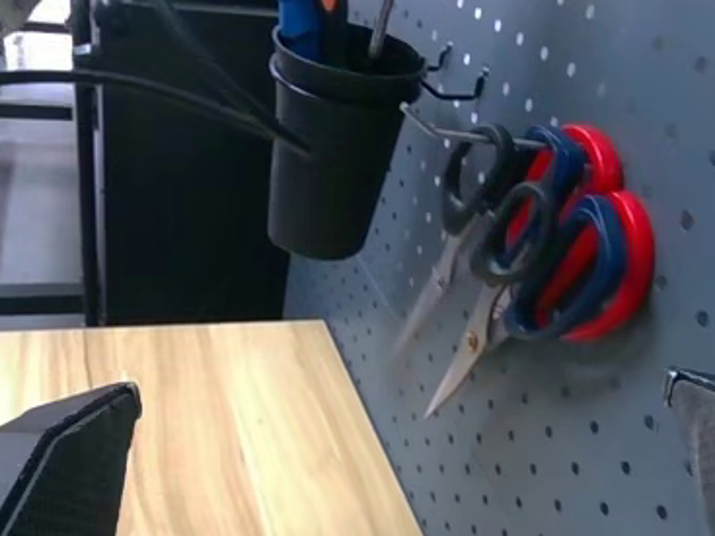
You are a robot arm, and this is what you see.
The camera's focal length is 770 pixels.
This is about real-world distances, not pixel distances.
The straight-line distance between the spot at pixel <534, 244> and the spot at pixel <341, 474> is 26 cm.
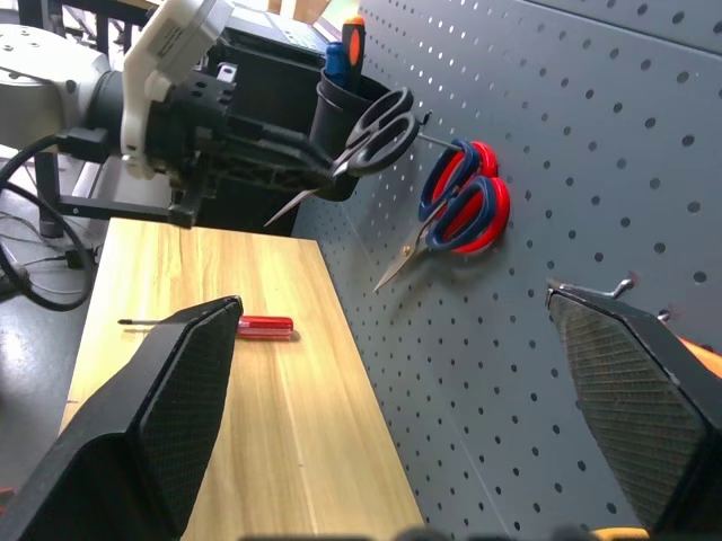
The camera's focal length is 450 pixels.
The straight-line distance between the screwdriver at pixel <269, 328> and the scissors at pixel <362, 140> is 23 cm.
